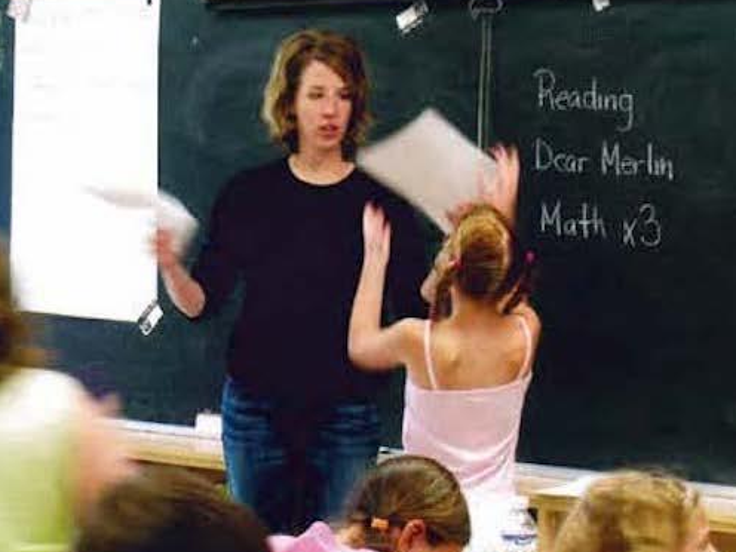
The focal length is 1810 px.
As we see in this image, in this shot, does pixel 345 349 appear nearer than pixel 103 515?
No

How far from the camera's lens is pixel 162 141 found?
4.89m

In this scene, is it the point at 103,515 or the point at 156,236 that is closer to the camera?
the point at 103,515

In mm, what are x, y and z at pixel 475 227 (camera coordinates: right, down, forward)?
(255, -114, 4306)

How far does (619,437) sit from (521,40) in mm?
951

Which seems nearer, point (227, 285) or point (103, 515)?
point (103, 515)

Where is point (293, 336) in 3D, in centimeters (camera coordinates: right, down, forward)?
(-19, 15, 464)

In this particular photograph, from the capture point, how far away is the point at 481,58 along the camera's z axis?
4325 mm

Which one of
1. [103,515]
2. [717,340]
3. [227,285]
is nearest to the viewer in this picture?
[103,515]

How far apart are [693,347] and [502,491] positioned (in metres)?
0.55

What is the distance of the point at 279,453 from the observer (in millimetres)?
4646

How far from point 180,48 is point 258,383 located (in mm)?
926

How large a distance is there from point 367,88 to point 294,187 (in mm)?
322

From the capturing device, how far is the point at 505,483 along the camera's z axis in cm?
419

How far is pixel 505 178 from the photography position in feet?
14.1

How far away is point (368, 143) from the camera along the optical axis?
4.54 metres

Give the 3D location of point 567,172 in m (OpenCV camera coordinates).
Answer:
(0.46, -0.24, 4.21)

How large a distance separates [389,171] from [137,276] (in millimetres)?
870

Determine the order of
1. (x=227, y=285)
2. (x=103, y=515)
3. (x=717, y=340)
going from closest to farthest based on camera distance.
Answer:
(x=103, y=515) → (x=717, y=340) → (x=227, y=285)

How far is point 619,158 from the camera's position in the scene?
413 cm

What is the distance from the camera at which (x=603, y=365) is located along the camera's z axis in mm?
4195

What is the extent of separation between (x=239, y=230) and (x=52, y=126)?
2.45ft

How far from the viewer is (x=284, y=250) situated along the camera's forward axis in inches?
183
